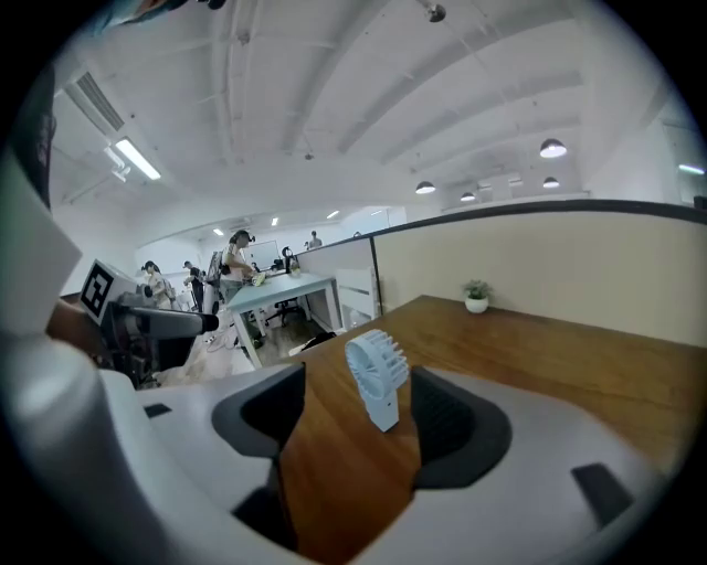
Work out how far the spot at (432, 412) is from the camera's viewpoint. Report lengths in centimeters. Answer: 6.4 centimeters
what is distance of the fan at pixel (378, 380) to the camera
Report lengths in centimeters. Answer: 14.6 centimeters
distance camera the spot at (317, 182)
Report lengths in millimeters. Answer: 3752 millimeters
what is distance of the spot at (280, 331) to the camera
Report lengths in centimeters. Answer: 216.0 centimeters
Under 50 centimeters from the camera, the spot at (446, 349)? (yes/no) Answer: yes
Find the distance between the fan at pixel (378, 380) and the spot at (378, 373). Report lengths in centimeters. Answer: 0.9 centimeters
